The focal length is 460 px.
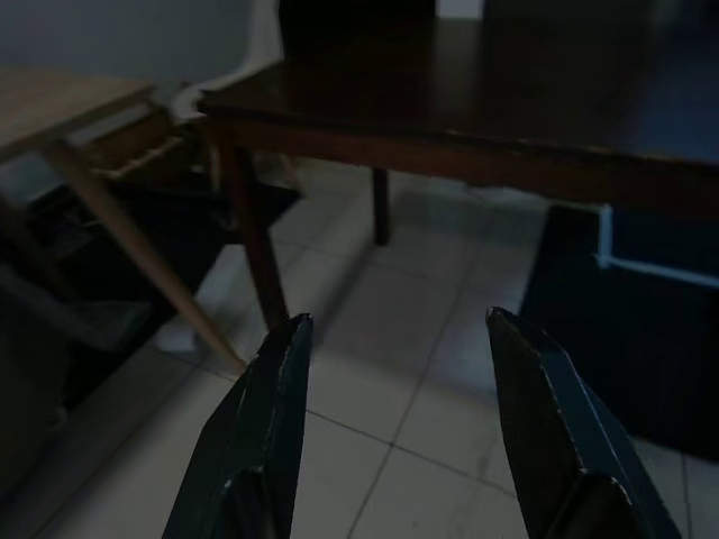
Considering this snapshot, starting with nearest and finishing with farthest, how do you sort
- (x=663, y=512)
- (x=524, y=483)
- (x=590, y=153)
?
(x=663, y=512) < (x=524, y=483) < (x=590, y=153)

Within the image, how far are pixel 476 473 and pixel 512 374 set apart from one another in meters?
0.865

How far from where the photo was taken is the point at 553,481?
0.073 meters

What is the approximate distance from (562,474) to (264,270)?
0.815 meters

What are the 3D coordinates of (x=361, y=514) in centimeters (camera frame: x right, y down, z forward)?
(-0.3, 44.3, 81.1)

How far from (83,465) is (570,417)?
3.528 ft

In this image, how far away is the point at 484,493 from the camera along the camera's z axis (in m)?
0.835

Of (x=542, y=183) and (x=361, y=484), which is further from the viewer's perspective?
(x=361, y=484)

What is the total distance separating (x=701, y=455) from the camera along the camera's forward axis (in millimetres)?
874

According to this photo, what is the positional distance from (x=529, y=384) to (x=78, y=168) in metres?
0.815

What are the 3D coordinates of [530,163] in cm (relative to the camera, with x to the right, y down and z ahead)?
(18.5, -11.5, 50.0)

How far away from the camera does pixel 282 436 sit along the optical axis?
0.075 metres

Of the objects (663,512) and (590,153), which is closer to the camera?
(663,512)

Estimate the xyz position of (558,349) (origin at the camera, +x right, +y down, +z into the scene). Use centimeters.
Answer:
(3.6, 1.5, 8.4)

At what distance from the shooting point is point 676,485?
0.839 metres

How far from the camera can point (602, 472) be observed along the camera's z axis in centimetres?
6.4

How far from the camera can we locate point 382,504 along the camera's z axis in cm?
82.4

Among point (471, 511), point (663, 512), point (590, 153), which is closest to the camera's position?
point (663, 512)

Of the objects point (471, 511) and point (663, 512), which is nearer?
point (663, 512)

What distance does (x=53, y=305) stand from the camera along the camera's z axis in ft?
3.007

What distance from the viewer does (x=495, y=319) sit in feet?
0.349

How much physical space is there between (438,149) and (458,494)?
639mm

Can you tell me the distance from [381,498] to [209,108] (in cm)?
73.5
